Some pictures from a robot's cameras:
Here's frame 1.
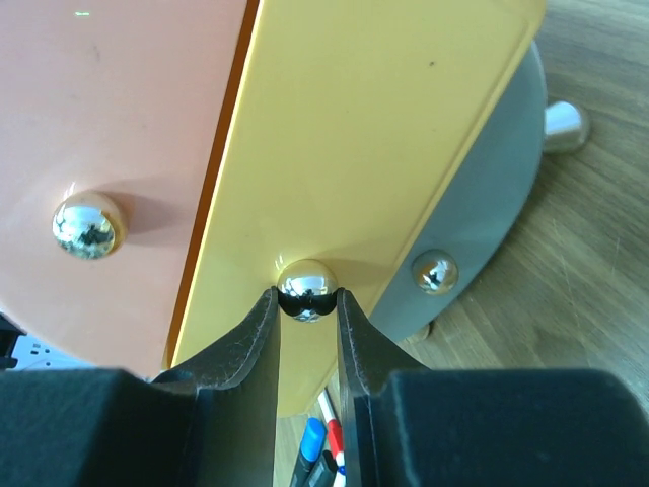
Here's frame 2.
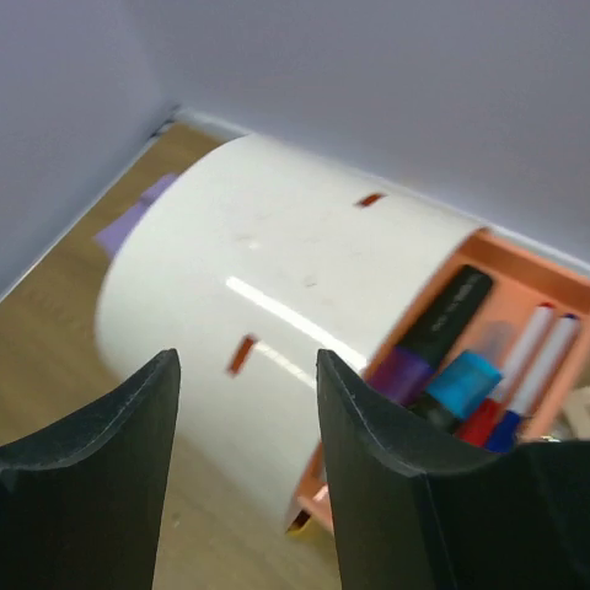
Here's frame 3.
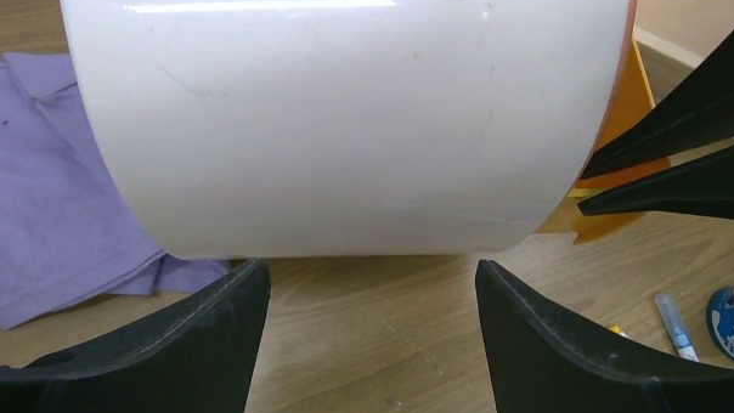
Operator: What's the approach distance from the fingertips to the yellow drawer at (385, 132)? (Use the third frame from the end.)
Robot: 0.7 inches along the approach axis.
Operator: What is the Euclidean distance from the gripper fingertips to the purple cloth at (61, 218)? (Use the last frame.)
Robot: It measures 9.6 inches.
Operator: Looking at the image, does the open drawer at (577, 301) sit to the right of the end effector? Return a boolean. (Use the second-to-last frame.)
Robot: True
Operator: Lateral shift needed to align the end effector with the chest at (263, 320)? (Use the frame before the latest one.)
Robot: Looks like 0.2 inches to the right.
